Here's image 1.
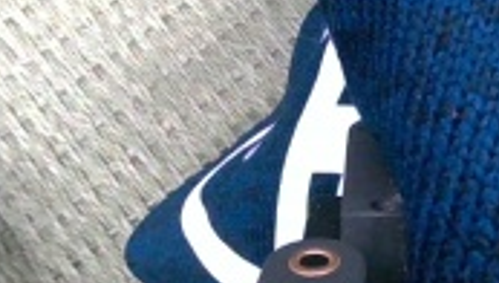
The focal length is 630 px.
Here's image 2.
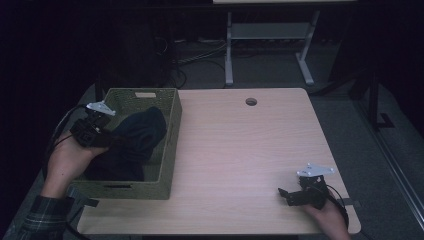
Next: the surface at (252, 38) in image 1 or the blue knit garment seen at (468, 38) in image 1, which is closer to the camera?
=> blue knit garment seen at (468, 38) in image 1
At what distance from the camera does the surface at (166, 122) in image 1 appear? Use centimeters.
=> 31.6
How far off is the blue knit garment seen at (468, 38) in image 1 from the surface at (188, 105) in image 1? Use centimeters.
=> 24.1
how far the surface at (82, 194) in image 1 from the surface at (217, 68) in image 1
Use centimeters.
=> 8.7
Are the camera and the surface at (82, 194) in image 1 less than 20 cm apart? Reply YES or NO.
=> NO
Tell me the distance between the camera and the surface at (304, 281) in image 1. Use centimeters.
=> 7.1
